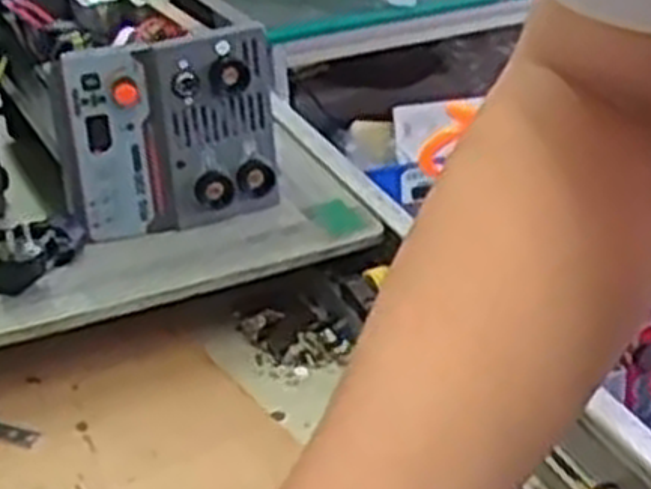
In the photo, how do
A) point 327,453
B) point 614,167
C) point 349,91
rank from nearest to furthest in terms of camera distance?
point 327,453, point 614,167, point 349,91

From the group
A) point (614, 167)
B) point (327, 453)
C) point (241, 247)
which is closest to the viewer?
point (327, 453)

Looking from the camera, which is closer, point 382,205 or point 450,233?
point 450,233

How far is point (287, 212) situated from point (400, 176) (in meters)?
0.693

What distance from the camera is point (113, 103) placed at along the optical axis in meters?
0.901

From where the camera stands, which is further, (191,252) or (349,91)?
(349,91)

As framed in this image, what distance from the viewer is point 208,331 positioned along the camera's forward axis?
0.962 meters

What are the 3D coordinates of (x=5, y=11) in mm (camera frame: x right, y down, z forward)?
(-285, -208, 1072)

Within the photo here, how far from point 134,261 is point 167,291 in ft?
0.162

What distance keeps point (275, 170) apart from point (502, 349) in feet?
2.148

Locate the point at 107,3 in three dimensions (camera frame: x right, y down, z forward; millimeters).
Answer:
(-192, -212, 1057)

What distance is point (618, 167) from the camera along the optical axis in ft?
1.196

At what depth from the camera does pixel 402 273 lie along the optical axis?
366mm

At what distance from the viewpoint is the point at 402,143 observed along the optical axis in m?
1.649

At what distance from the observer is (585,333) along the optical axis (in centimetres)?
35.4

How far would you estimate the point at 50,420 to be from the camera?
870 millimetres

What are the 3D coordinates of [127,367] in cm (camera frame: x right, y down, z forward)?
(-14.9, 9.2, 92.6)

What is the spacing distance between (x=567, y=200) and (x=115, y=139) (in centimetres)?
61.2

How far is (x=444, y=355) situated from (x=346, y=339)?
1.975 feet

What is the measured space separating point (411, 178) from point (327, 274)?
691 mm

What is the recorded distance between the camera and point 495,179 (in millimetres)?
364

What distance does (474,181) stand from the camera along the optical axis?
370 millimetres

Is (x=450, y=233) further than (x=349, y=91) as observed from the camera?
No
